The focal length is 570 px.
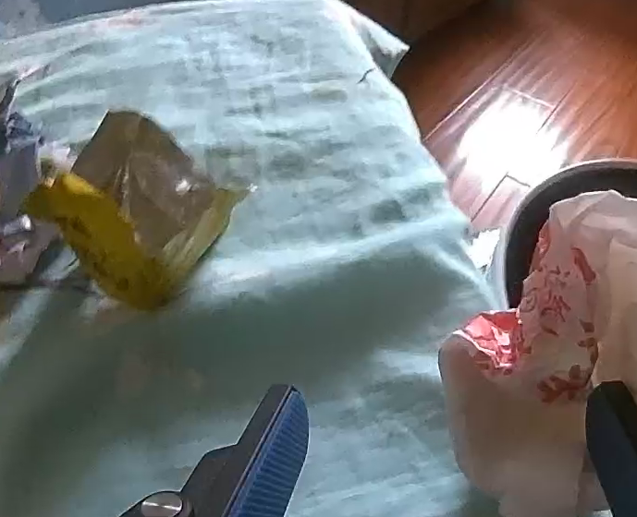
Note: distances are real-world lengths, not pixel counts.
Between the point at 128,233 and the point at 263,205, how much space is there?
8.2cm

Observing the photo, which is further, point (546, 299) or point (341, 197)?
point (341, 197)

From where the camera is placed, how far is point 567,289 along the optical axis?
10.4cm

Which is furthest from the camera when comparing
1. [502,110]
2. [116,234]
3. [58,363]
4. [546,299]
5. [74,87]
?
[502,110]

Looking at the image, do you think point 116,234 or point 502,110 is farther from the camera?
point 502,110

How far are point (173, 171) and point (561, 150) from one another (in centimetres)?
104.1

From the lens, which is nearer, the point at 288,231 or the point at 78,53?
the point at 288,231

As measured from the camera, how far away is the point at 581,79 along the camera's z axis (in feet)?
4.058

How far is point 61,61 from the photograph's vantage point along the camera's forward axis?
29.5 centimetres

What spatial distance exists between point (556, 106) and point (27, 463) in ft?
4.053

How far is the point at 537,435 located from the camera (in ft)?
0.363

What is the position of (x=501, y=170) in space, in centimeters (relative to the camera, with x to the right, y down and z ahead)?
(33.1, -16.2, 99.4)

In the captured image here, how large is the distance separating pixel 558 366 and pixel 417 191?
120mm

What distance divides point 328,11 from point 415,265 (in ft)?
0.697

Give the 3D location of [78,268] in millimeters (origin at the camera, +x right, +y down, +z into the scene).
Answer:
(-88, 4, 195)

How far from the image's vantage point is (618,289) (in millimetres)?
94

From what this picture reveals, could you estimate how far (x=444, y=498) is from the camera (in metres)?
0.137

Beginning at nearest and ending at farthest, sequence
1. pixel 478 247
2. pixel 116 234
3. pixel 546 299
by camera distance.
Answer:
pixel 546 299 → pixel 116 234 → pixel 478 247

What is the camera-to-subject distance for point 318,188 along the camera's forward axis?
220 mm

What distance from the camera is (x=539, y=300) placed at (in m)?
0.109

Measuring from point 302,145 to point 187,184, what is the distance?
8.6cm

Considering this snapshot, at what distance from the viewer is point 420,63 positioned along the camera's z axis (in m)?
1.233

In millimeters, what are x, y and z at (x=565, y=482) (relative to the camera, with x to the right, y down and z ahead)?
(51, 49, 107)
